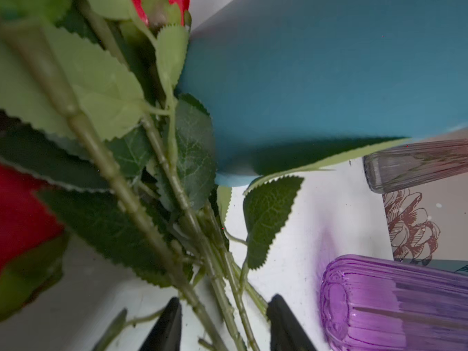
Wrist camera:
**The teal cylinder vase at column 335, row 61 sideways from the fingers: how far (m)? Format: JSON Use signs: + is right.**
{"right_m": 0.038}

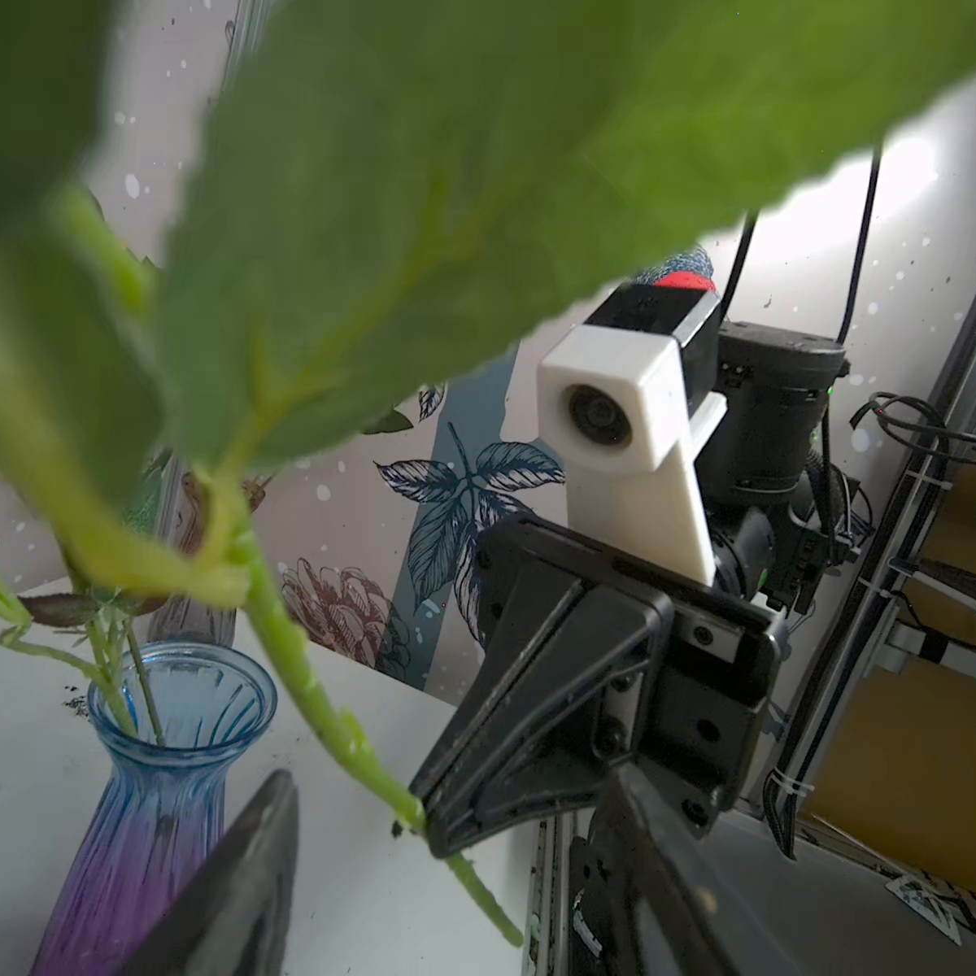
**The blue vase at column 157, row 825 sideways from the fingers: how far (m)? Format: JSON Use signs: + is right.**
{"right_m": -0.159}

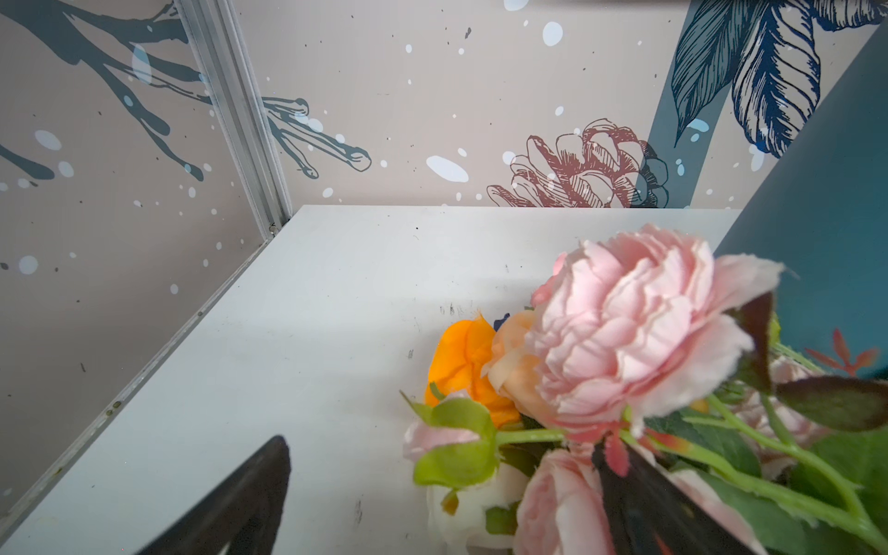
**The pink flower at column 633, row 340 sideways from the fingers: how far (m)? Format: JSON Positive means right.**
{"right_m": 0.062}

